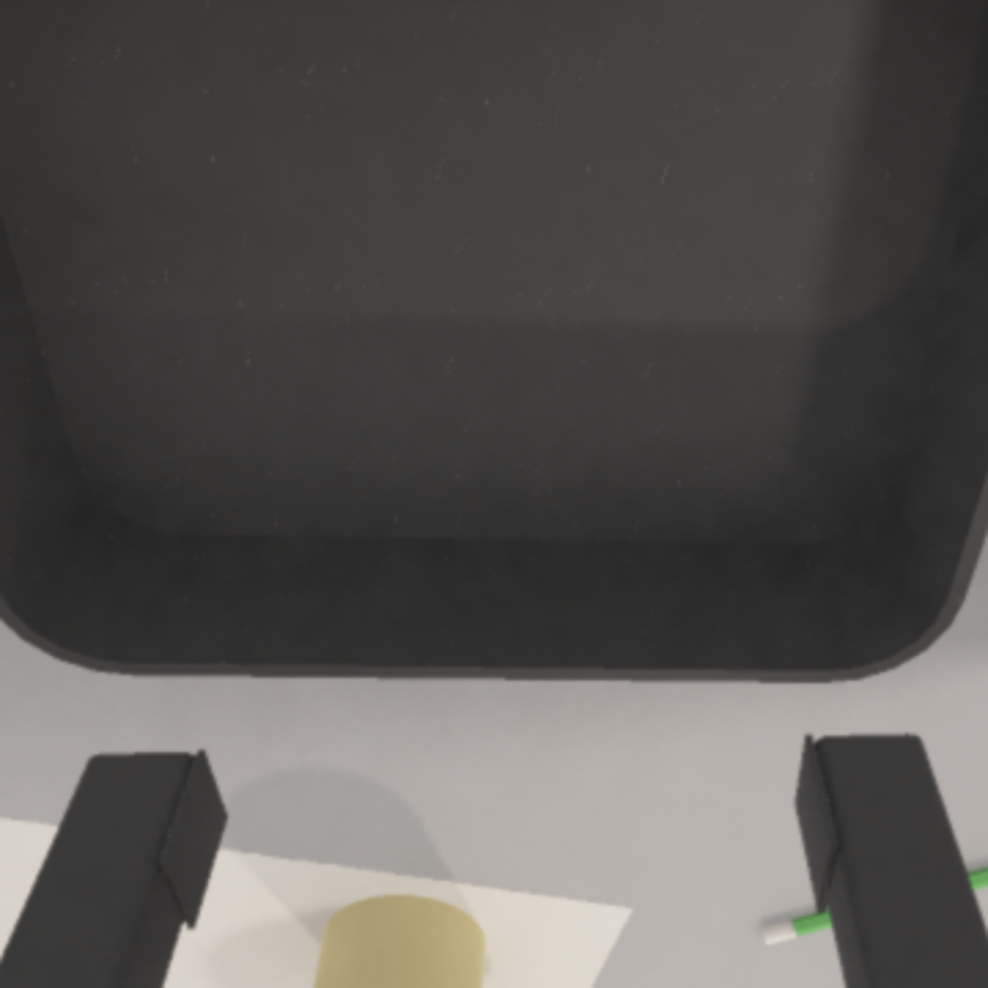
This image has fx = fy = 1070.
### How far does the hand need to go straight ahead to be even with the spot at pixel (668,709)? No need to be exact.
0.18 m

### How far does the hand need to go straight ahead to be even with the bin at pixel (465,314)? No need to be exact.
0.18 m

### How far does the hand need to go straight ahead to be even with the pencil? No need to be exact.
0.18 m

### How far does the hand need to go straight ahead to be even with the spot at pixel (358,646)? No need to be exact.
0.13 m

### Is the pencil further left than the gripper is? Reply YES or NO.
NO

